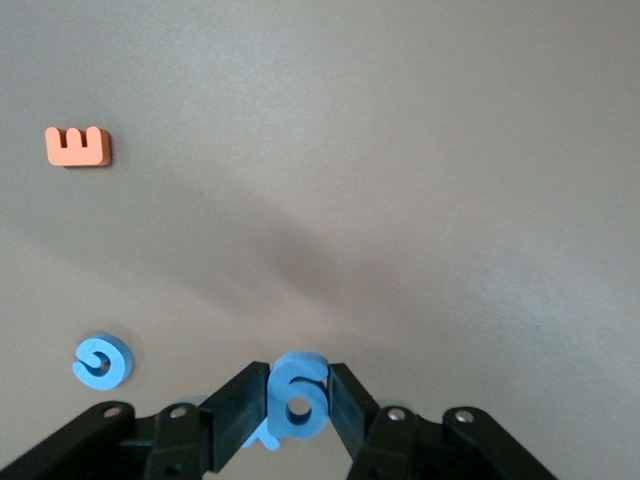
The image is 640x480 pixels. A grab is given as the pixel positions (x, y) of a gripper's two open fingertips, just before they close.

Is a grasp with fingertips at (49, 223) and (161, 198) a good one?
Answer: No

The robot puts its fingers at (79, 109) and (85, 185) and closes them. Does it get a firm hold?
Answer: Yes

